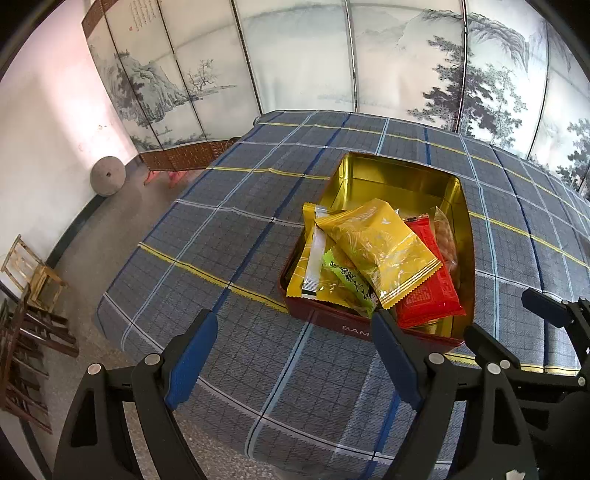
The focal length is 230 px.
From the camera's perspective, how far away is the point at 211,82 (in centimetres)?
95.2

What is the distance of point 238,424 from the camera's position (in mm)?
156

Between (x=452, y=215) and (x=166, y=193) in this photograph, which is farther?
(x=166, y=193)

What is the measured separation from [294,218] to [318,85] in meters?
0.929

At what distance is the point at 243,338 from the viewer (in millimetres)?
212

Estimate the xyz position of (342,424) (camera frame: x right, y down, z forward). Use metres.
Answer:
(0.041, 0.147, 0.148)

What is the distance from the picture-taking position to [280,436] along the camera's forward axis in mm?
146

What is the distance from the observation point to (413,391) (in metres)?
0.059

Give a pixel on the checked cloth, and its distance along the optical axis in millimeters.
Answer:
(221,221), 323 millimeters

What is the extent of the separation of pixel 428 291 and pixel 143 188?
94.21 inches

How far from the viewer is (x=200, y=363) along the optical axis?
3.21 inches

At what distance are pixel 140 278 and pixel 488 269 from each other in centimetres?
48.0

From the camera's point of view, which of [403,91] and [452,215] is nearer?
[452,215]

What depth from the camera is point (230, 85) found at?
0.948m

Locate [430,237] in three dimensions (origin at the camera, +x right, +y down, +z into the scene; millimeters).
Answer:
(129, -12, 188)

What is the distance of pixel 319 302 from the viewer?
0.597 feet

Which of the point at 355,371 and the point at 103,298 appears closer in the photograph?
the point at 355,371

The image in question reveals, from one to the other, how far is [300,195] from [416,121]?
892 mm
